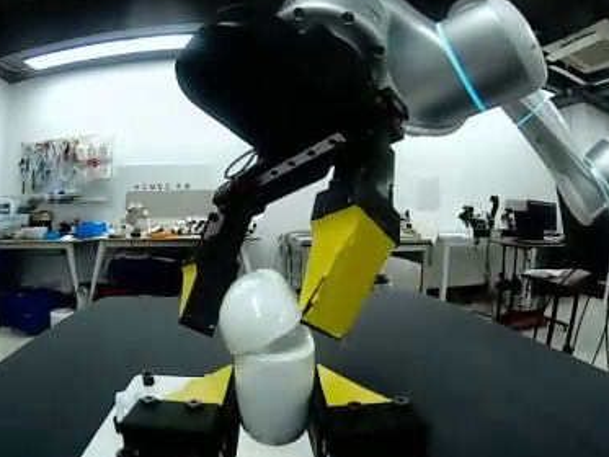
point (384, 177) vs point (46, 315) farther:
Point (46, 315).
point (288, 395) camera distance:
9.6 cm.
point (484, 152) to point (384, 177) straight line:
400.0 cm.
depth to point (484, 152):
347.6 cm.
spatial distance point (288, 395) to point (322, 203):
6.8 cm.
